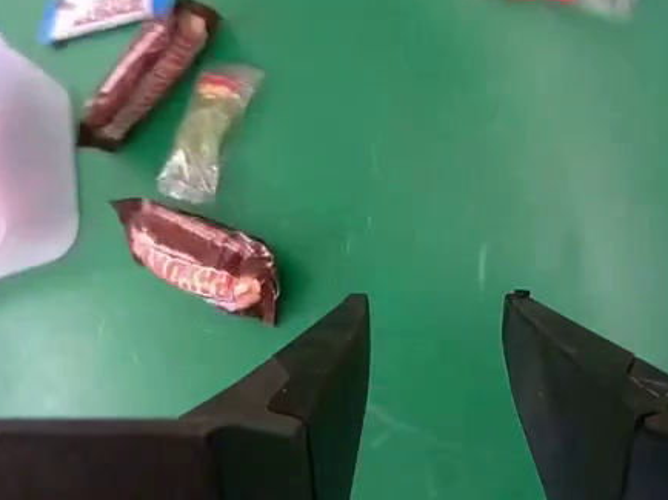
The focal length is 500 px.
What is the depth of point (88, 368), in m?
0.259
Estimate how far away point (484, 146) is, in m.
0.224
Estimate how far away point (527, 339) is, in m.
0.090
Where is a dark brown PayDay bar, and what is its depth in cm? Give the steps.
Position in the image: (136, 86)
Edge pixels: (88, 145), (201, 5)
Span in the image = sqrt((201 - 88)^2 + (145 - 5)^2) = 180 px
True span ≈ 9.4 cm
Depth = focal length * true span / span in the image = 500 * 9.4 / 180 = 26.1 cm
